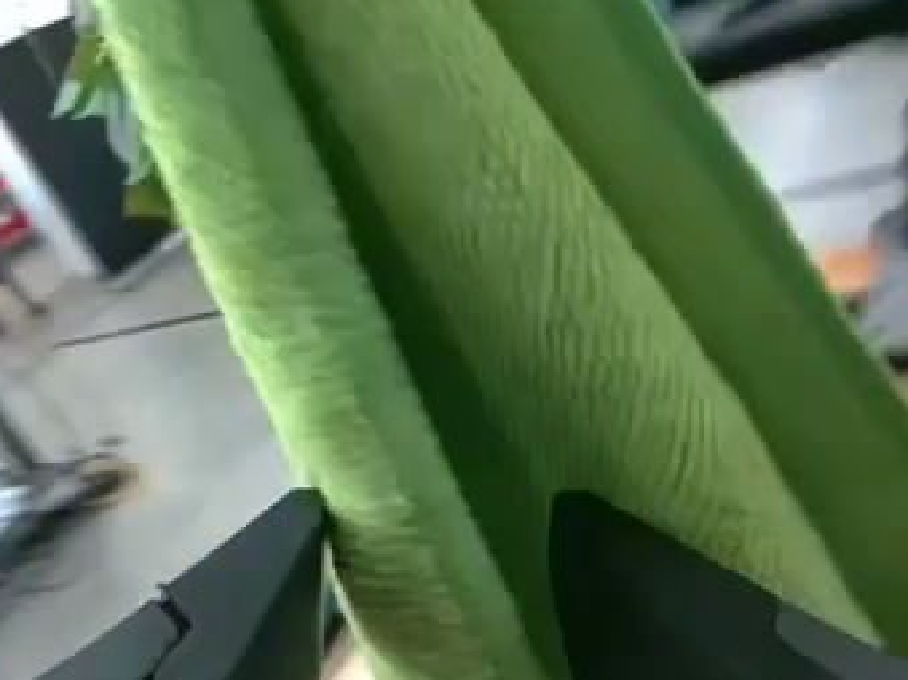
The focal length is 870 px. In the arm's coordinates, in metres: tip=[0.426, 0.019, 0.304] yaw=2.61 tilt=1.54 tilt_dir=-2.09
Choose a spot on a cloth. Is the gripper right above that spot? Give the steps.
Cloth: at (534, 322)
Where the gripper would land: (441, 526)
Offset right in the image ≈ 0.020 m
Offset up in the image ≈ 0.006 m
Image right, in the arm's axes = (cos(yaw), sin(yaw)) = (cos(2.61), sin(2.61)) = (-0.862, 0.507)
Image up, in the arm's axes = (-sin(yaw), cos(yaw)) = (-0.507, -0.862)
Move = offset right × image right + offset up × image up = 0.020 × (-0.862, 0.507) + 0.006 × (-0.507, -0.862) = (-0.020, 0.005) m
Target = tip + move = (0.426, 0.019) + (-0.020, 0.005) = (0.406, 0.024) m
Distance to move = √((-0.020)² + 0.005²) = 0.021 m
Lined up (within 0.02 m)? 0.021 ≥ 0.02, so no
